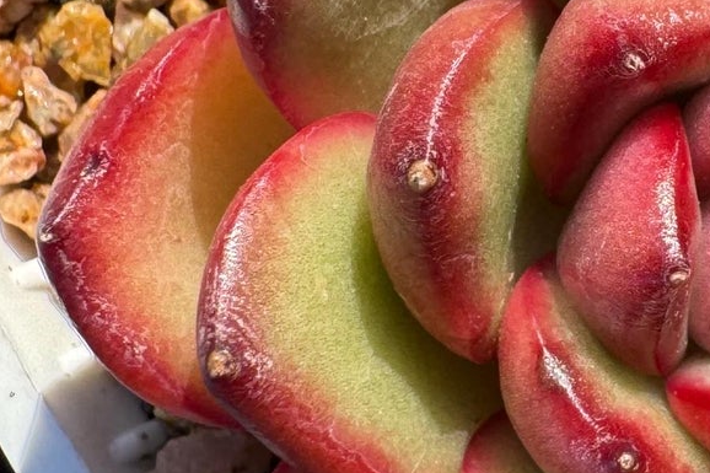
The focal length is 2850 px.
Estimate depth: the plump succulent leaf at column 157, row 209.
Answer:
0.153 m.
